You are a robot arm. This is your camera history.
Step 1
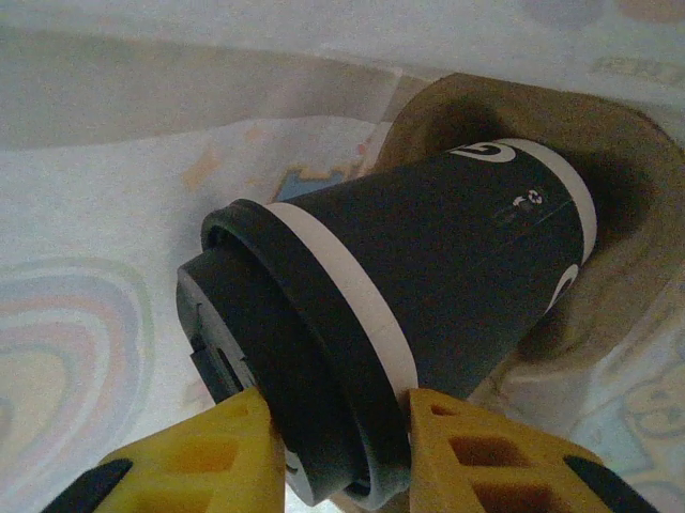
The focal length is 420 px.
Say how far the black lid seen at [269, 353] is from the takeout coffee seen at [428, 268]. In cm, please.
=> 4 centimetres
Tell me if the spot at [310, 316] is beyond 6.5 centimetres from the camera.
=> Yes
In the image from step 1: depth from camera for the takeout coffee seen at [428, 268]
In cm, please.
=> 10 centimetres
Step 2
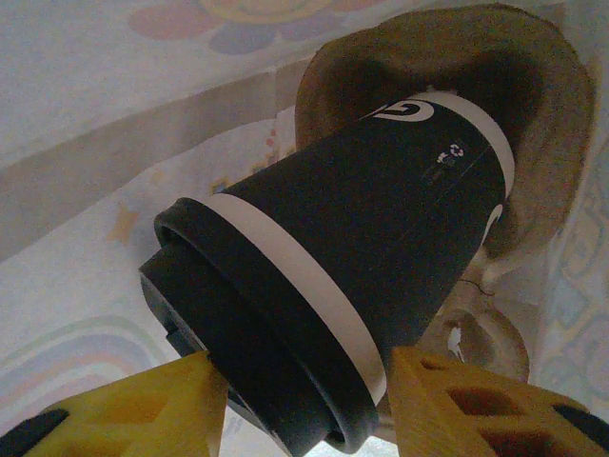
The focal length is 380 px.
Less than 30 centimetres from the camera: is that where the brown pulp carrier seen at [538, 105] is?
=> Yes
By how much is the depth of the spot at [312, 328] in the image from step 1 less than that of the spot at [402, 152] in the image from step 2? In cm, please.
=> 3 centimetres
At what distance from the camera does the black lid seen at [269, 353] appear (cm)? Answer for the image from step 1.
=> 8 centimetres
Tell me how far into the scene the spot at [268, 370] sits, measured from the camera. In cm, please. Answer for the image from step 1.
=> 8 centimetres
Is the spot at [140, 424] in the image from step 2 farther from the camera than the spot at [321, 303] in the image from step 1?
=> No
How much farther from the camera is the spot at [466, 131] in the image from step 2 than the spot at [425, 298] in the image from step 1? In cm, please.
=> 3 centimetres
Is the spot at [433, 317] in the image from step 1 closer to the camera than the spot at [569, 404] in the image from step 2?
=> No
